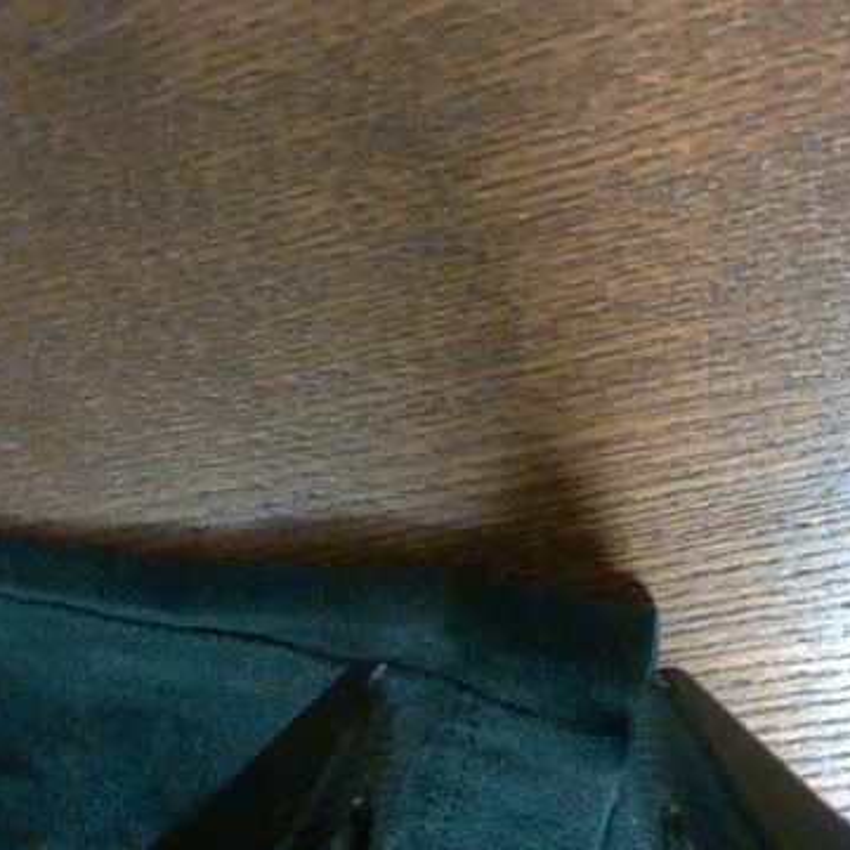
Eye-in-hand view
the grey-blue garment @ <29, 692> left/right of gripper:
left
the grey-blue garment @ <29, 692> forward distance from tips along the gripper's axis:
21 mm
